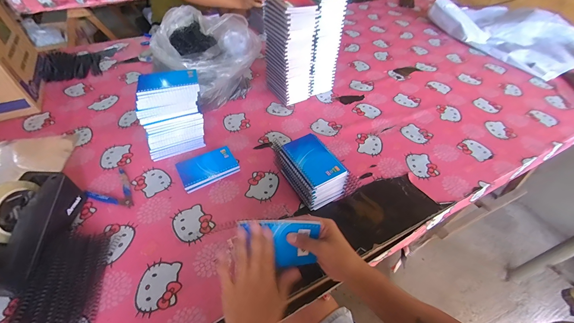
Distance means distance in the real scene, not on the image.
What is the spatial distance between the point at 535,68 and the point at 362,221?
3.963 feet

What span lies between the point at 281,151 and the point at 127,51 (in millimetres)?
918

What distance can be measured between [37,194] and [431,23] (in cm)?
174.1

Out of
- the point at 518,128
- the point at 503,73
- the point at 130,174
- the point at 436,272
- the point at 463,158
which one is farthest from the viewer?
the point at 436,272

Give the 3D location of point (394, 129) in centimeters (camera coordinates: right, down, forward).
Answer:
(31.9, -9.4, 76.2)

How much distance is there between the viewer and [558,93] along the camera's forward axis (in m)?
0.98

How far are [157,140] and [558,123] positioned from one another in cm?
122.6

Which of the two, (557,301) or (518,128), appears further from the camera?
(557,301)

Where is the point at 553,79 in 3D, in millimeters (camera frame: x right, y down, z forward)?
(1111, -341, 1071)

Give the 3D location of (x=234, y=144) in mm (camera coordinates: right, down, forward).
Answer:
(-142, -45, 692)

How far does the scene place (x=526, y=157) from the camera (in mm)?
710

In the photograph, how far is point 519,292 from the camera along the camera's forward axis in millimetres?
1398

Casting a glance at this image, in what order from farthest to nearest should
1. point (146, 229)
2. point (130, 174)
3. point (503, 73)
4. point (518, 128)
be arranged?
1. point (503, 73)
2. point (518, 128)
3. point (130, 174)
4. point (146, 229)

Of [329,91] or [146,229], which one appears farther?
[329,91]

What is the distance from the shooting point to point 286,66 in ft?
2.37

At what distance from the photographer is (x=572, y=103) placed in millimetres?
938

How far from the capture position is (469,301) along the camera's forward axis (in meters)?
1.40

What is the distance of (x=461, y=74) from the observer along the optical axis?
1.03 meters

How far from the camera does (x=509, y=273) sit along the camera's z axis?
1.38 m

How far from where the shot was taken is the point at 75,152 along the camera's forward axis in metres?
0.66

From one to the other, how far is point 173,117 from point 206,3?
2.514ft

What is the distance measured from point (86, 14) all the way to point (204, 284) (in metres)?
2.21

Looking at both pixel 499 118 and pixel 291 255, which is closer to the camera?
pixel 291 255
